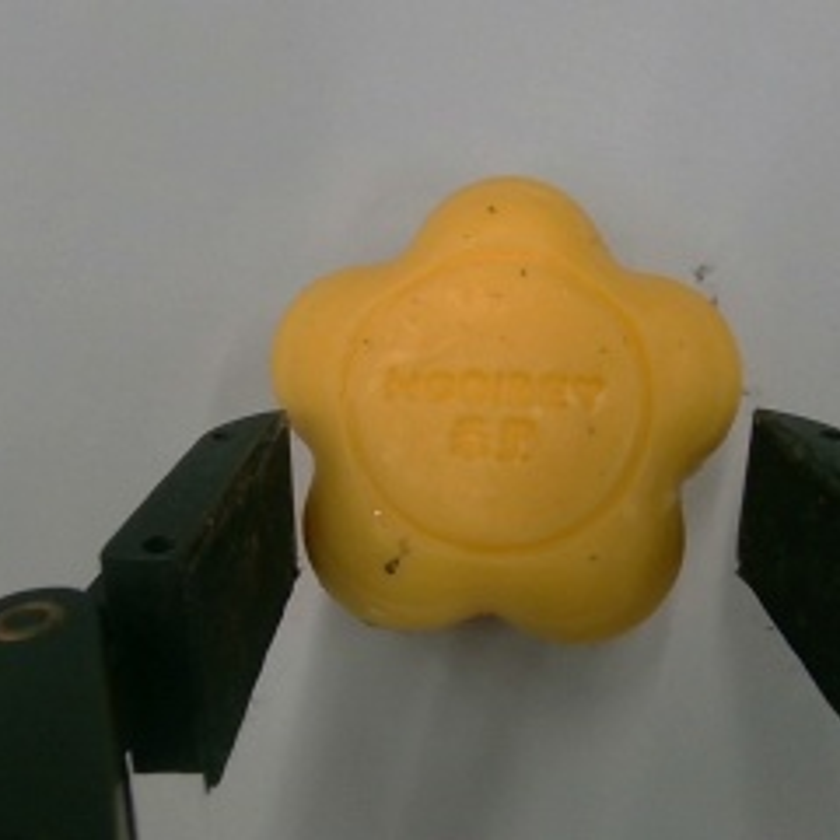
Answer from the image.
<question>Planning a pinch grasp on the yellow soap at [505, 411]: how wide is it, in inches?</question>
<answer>2.3 inches</answer>
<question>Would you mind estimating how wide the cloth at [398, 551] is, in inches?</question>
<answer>Not in view</answer>
